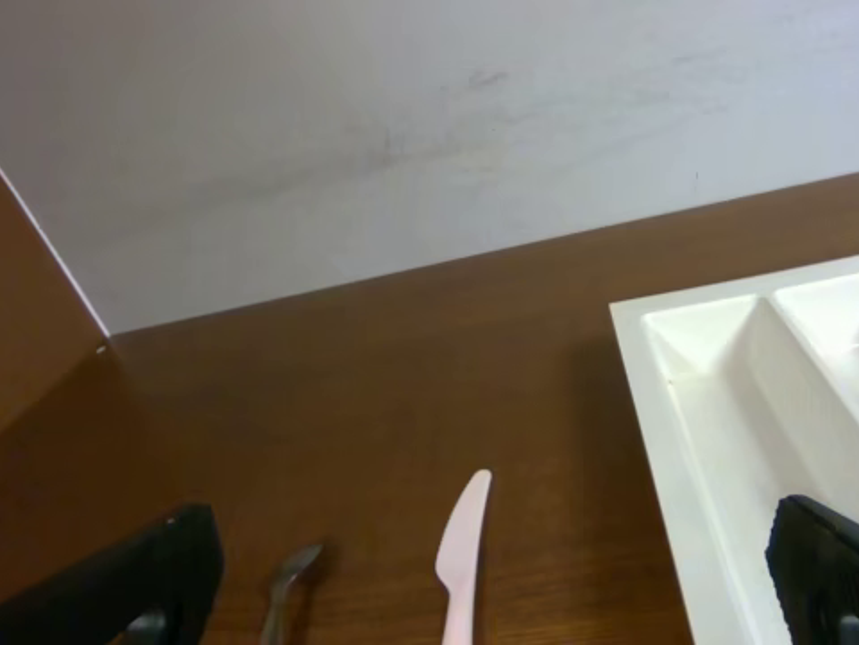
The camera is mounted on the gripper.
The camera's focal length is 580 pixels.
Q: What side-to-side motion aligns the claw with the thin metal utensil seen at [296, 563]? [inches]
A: left: 4.3 inches
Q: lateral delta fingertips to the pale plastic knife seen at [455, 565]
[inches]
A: left: 0.9 inches
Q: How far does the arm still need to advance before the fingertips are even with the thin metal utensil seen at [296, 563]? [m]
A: 0.151 metres
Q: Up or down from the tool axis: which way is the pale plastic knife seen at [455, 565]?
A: down
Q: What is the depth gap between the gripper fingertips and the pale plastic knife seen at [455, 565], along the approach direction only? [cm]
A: 13.7 centimetres
